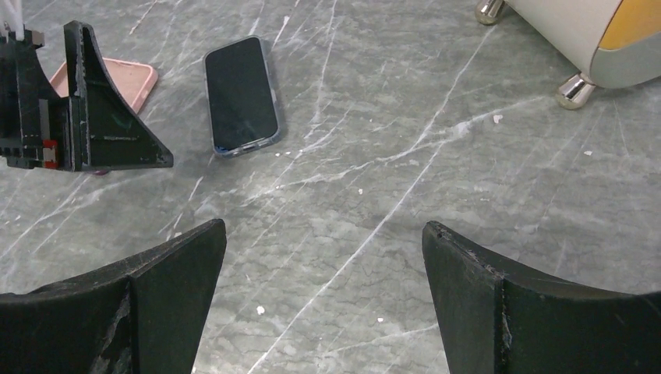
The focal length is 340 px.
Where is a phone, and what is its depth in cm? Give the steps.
Pixel: (244, 114)
Edges: (209, 103), (274, 90)
Size in pixels = sqrt((274 - 209)^2 + (103 - 90)^2) = 66 px
True size ≈ 7.4 cm
Distance from the camera = focal length * true size / size in pixels = 340 * 7.4 / 66 = 38.1 cm
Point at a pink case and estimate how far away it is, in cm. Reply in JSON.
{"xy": [134, 75], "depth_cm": 42.0}
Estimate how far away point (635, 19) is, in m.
0.189
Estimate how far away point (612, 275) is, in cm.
24.0
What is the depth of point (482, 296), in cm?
8.7
